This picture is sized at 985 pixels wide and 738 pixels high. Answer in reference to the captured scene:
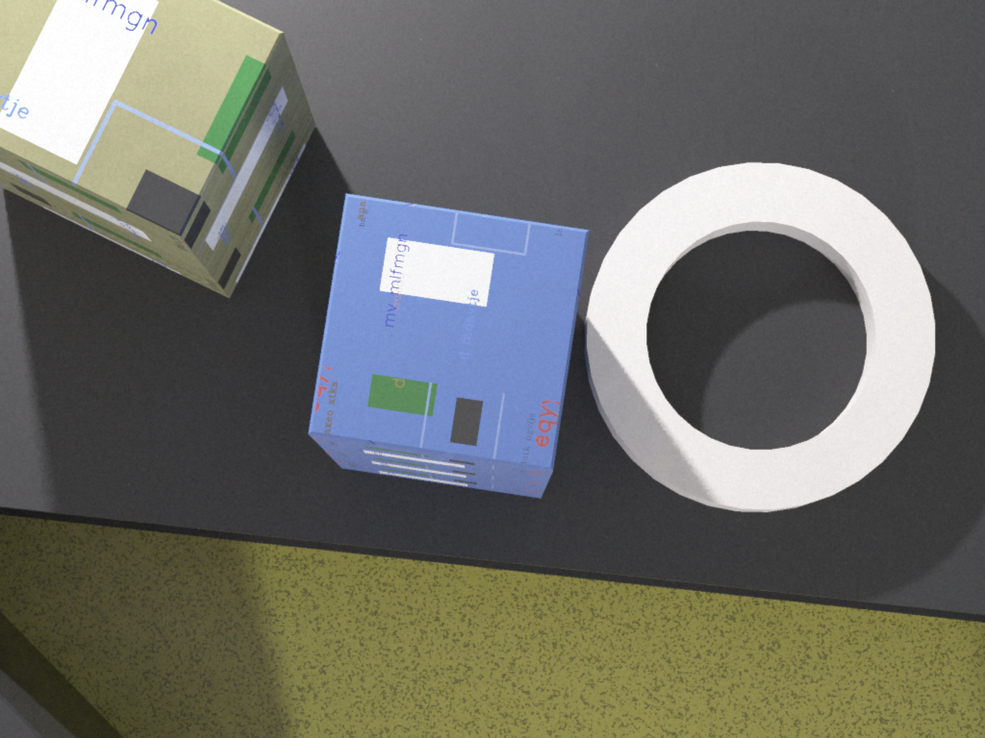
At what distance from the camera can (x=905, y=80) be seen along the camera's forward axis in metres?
1.05

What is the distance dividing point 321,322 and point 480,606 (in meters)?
0.21

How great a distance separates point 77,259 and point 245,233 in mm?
72

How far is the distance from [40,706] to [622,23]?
1.032 ft

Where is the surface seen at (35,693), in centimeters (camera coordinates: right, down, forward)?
(-16.4, 11.6, 110.2)

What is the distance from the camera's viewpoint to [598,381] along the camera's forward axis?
1017 millimetres

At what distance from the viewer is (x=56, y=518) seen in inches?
47.37

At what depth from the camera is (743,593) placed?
1.20 metres

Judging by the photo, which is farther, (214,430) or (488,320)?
(214,430)

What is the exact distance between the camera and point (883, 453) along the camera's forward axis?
1.01 meters

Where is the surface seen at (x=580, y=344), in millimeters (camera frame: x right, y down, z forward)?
(30, -8, 1042)

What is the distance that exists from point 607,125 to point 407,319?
0.730 feet

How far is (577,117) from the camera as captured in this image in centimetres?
104.8

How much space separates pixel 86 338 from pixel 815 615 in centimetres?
33.2

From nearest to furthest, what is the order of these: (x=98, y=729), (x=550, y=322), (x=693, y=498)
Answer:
1. (x=550, y=322)
2. (x=693, y=498)
3. (x=98, y=729)

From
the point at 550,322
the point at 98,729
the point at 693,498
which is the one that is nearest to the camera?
the point at 550,322

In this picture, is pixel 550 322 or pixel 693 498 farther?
pixel 693 498

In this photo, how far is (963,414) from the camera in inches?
40.96

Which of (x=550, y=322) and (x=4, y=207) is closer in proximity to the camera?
(x=550, y=322)

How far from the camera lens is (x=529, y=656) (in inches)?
47.64

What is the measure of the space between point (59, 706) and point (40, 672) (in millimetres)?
39

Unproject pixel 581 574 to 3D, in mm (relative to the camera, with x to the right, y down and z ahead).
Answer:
(35, 80, 1202)

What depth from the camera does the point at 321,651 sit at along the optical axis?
1210 millimetres
